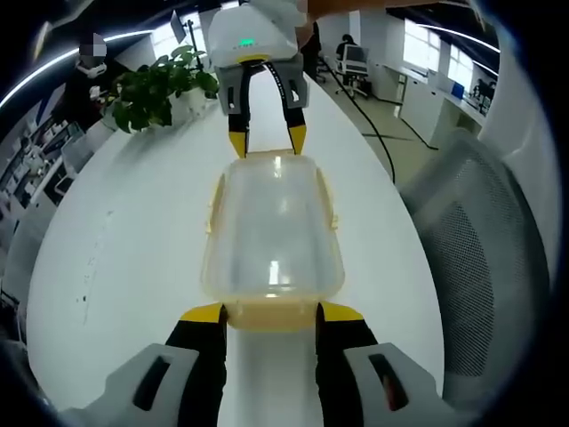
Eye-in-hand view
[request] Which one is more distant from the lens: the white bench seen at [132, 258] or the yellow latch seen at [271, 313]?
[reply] the white bench
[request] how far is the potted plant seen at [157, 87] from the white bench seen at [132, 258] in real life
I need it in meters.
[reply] 0.455 m
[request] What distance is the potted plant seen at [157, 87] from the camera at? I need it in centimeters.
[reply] 35.0 cm
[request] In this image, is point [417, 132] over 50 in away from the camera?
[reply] yes
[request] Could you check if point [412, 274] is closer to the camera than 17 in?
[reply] yes
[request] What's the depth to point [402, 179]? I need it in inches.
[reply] 58.1 in
